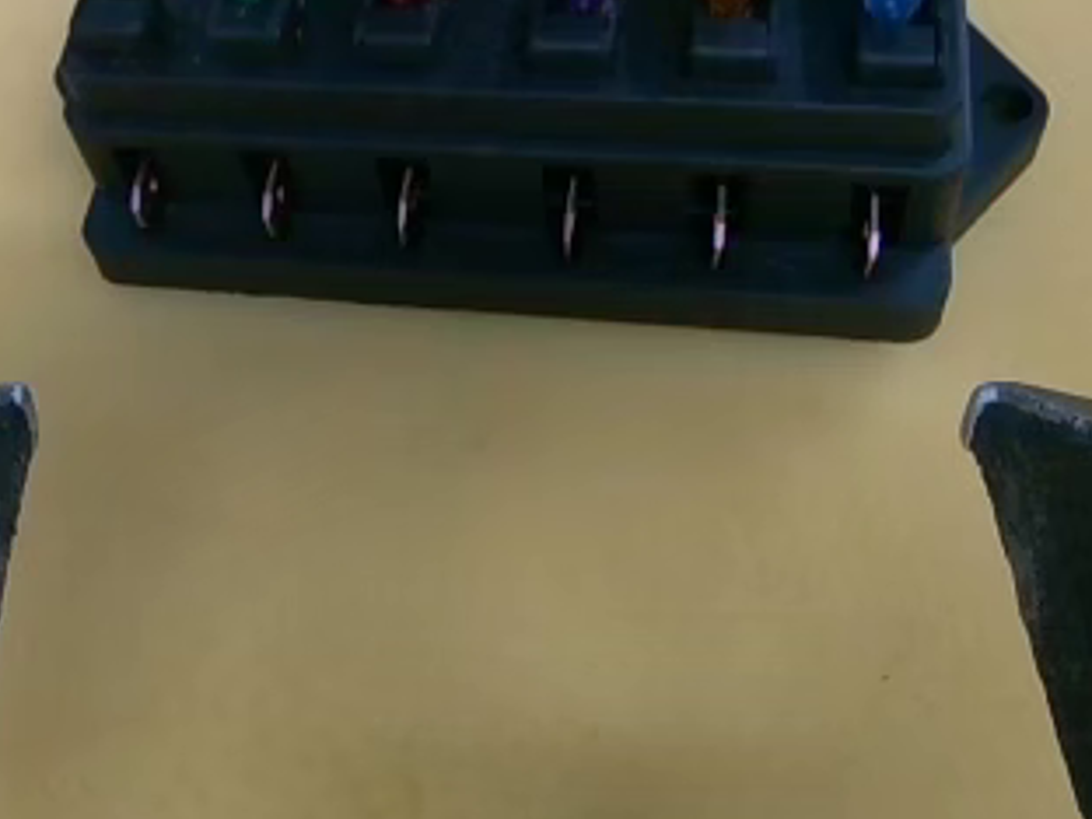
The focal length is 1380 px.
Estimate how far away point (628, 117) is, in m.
0.135
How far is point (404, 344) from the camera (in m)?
0.156
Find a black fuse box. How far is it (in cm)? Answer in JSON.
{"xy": [782, 166], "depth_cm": 13.4}
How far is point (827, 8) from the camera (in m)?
0.136
